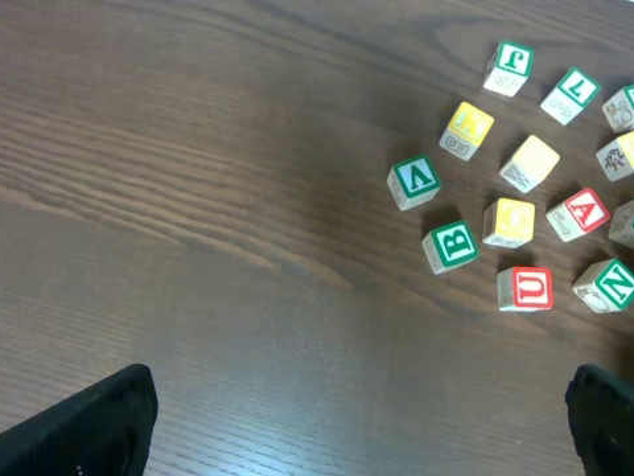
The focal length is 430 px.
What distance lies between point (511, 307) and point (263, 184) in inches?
8.56

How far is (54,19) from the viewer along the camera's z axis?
398 mm

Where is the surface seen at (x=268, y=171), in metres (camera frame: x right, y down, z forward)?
(-0.039, -0.055, 0.361)

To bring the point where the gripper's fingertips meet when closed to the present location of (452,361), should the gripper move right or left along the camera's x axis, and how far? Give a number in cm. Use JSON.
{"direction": "right", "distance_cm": 9.6}

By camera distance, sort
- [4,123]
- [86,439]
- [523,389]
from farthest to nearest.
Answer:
[4,123] → [523,389] → [86,439]

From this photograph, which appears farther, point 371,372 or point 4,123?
point 4,123

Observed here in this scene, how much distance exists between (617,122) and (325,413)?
35.5 centimetres

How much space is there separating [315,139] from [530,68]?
19.4cm

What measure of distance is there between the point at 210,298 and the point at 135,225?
0.084m

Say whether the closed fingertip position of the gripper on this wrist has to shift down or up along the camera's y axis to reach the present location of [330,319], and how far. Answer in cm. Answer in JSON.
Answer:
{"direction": "down", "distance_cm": 2.9}

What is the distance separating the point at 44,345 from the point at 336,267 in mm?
220

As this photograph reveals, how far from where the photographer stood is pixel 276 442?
310 millimetres

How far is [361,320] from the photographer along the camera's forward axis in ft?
1.082

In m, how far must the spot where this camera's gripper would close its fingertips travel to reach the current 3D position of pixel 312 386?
0.237

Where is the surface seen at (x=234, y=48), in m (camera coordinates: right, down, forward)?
(-0.073, -0.169, 0.390)

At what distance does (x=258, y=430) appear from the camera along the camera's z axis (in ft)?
1.025

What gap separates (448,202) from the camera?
1.156 feet

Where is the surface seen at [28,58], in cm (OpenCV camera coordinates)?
(-24.5, -15.3, 38.9)

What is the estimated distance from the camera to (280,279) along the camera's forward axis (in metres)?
0.339

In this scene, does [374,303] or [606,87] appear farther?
[606,87]

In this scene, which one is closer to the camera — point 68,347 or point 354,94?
point 68,347

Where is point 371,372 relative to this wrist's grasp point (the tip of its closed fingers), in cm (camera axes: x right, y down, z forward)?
(3.3, 6.7, 22.6)

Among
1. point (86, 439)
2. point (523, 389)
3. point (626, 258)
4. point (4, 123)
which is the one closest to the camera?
point (86, 439)

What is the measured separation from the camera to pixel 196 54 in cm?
38.9

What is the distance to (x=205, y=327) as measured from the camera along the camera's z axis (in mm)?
331

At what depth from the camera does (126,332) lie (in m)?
0.331

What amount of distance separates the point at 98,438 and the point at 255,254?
0.267m
